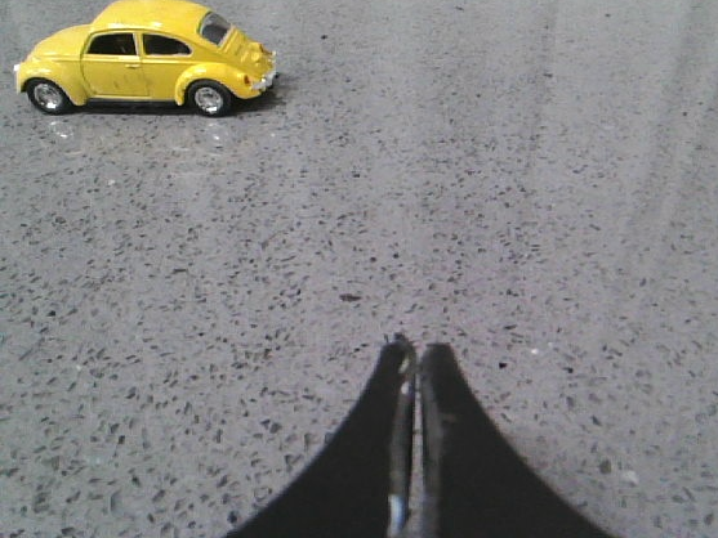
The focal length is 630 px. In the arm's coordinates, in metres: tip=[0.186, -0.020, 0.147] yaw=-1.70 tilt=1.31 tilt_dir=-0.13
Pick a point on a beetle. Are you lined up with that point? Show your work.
Beetle: at (146, 55)
Spot straight below the gripper: (425, 506)
Gap right in the picture: about -0.112 m
Gap up in the picture: about 0.184 m
Picture right, in the arm's axes = (cos(yaw), sin(yaw)) = (cos(-1.70), sin(-1.70)) = (-0.129, -0.992)
Picture up, in the arm's axes = (-sin(yaw), cos(yaw)) = (0.992, -0.129)
Move = gap right * picture right + gap up * picture up = -0.112 * (-0.129, -0.992) + 0.184 * (0.992, -0.129) = (0.197, 0.087) m
Goal = tip + move = (0.186, -0.020) + (0.197, 0.087) = (0.383, 0.067) m
Distance to move = sqrt(0.197^2 + 0.087^2) = 0.215 m
Lined up (within 0.02 m)? 0.215 >= 0.02, so no
